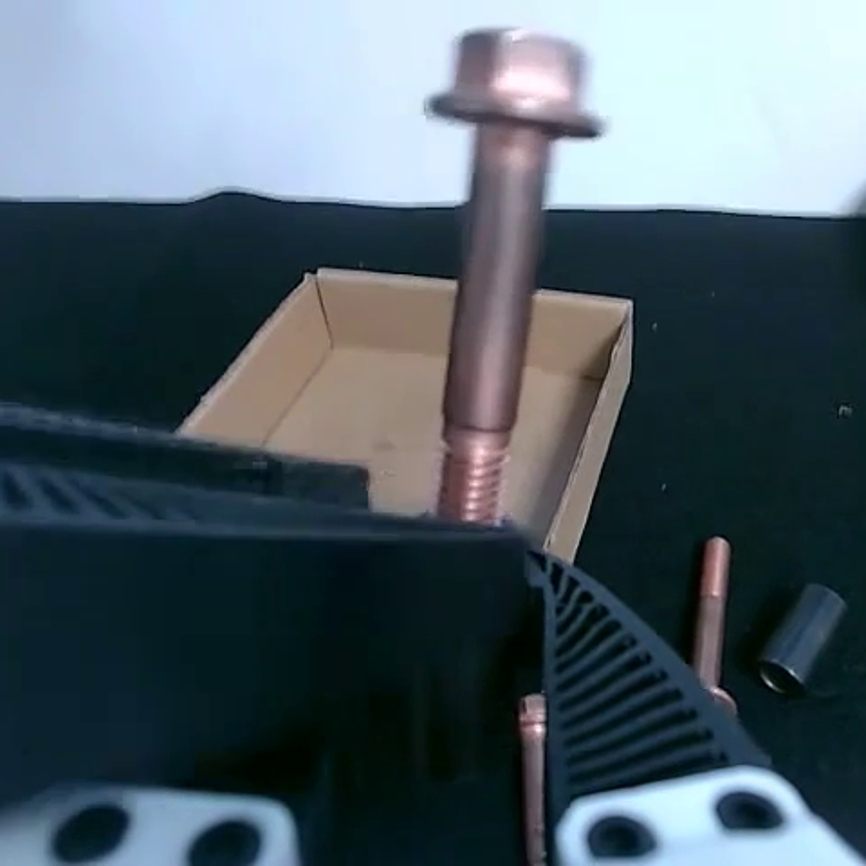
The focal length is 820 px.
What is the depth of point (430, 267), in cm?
47.6
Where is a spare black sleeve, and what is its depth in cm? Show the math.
Location: (803, 639)
Edges: (772, 688), (827, 588)
Size in the image = √((827 − 772)² + (688 − 588)²) = 114 px
Actual size ≈ 3.9 cm
Depth = focal length × actual size / size in the image = 820 × 3.9 / 114 = 28.1 cm
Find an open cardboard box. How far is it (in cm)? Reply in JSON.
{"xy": [601, 417], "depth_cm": 33.4}
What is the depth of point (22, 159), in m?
0.570
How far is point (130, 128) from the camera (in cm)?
53.3
